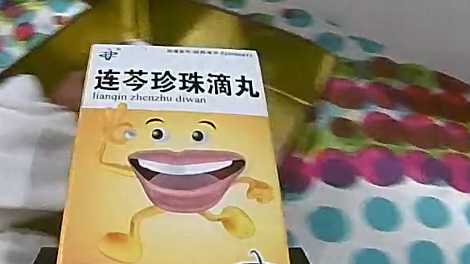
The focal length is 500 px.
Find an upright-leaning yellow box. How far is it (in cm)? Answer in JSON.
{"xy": [173, 239], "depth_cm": 10.6}
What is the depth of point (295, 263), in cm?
10.9
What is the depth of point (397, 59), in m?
0.368
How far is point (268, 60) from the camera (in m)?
0.312
